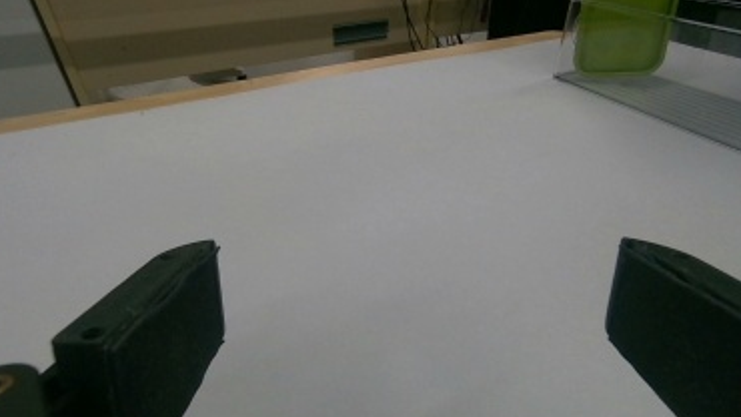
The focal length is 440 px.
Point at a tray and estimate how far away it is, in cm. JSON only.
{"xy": [703, 107], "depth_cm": 33.3}
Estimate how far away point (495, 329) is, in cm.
18.3
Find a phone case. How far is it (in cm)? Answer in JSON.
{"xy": [619, 31], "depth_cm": 36.1}
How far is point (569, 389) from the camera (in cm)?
16.0
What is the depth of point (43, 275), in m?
0.21
